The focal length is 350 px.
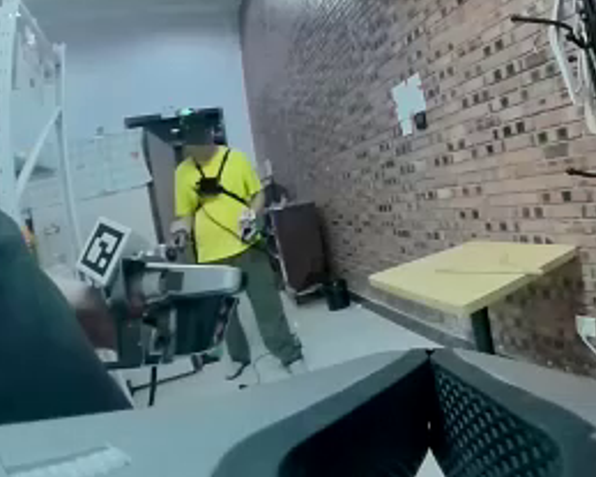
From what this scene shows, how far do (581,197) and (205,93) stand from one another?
582.3 cm

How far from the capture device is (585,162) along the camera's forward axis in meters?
0.886

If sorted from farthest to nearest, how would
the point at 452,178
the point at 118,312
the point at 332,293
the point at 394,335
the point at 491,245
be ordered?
the point at 332,293 → the point at 394,335 → the point at 452,178 → the point at 491,245 → the point at 118,312

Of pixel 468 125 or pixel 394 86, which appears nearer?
pixel 468 125

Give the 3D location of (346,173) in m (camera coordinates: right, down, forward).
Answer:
(0.396, -0.548, 2.951)

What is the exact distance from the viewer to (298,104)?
3.870m

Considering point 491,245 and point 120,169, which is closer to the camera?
point 491,245

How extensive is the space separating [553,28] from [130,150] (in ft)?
8.869

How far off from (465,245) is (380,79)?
4.108 feet

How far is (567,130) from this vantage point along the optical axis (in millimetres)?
924

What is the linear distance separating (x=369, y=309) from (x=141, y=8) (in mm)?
5825

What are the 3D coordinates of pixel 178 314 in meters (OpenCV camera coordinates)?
(-0.132, 0.083, 0.403)

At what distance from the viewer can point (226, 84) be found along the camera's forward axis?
575.7 cm

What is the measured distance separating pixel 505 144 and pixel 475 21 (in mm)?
585

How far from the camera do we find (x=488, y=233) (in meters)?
1.473

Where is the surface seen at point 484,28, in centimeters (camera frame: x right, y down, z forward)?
(74.2, -90.2, 115.6)

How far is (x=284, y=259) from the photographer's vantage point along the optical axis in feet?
12.514

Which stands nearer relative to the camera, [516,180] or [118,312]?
[118,312]

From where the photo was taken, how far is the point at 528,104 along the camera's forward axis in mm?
1062

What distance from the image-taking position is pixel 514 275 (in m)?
0.958

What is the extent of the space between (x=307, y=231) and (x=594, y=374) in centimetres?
304.8

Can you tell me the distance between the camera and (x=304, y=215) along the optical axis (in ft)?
12.536

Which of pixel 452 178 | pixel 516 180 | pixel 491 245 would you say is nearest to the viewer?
pixel 516 180
